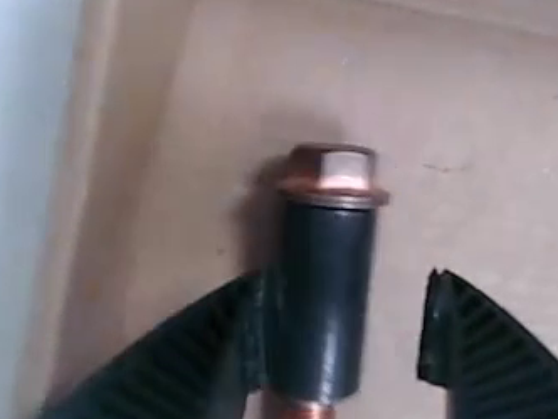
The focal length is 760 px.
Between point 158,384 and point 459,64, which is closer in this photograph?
point 158,384

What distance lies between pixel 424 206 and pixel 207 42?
0.176 feet

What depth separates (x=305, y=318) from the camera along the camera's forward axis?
0.422 feet

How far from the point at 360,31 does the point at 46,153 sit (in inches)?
2.59

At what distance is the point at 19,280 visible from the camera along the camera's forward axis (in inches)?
6.00

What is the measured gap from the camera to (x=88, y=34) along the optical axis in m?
0.11

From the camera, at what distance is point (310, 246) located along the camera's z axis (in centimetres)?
12.6

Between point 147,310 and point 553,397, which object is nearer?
point 553,397

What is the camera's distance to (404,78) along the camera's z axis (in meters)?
0.15

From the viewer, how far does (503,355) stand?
106mm

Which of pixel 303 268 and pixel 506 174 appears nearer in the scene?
pixel 303 268

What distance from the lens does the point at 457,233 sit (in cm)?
15.2

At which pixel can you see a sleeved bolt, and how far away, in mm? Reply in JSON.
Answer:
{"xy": [330, 288], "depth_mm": 127}

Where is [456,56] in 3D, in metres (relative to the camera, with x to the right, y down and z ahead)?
(0.035, -0.030, 0.148)

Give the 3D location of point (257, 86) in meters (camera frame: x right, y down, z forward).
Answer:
(-0.004, -0.024, 0.148)

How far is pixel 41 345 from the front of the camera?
0.12 metres
